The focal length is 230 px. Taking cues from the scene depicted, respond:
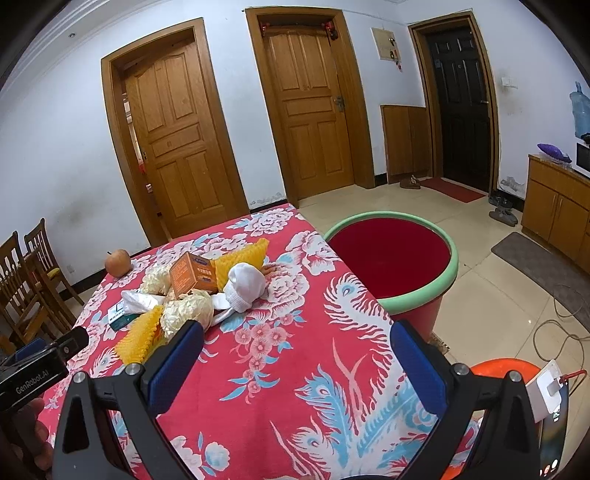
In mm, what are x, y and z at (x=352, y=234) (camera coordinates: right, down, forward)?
(114, -45, 445)

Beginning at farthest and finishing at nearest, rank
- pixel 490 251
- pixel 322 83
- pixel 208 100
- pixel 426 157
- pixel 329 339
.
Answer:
pixel 426 157, pixel 322 83, pixel 208 100, pixel 490 251, pixel 329 339

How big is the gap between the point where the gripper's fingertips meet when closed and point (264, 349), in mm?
105

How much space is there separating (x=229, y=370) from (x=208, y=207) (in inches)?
82.42

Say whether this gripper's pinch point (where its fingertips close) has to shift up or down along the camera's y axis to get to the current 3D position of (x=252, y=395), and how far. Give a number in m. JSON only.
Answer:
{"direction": "down", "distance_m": 0.084}

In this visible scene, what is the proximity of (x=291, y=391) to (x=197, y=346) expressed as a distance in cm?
10.7

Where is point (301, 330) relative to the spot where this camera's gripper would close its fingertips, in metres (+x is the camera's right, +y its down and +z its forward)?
(0.005, 0.039, 0.096)

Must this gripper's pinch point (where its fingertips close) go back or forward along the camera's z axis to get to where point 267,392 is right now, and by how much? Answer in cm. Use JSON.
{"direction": "forward", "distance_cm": 4.0}

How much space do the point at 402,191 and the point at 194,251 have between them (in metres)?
2.146

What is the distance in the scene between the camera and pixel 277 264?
341 millimetres

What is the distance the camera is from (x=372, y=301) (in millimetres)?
237

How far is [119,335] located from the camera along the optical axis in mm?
254

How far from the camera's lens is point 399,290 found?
19.72 inches

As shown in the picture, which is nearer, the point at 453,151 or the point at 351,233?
the point at 351,233

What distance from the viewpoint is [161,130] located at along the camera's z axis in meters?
1.584

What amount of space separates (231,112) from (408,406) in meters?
1.976

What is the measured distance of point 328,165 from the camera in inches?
88.57

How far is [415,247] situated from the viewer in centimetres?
41.2

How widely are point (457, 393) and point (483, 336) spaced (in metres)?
0.924

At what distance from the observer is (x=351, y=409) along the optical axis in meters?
0.144

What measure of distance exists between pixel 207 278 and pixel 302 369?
0.164 meters

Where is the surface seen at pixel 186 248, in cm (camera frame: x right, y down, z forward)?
(-24.6, -1.8, 46.8)

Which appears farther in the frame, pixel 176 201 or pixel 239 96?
pixel 176 201

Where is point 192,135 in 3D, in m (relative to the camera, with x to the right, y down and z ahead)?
(-0.930, -1.090, 1.679)

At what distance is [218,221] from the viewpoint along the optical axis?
2124mm

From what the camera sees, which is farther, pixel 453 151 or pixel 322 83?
pixel 453 151

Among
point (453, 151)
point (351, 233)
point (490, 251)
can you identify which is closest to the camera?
point (351, 233)
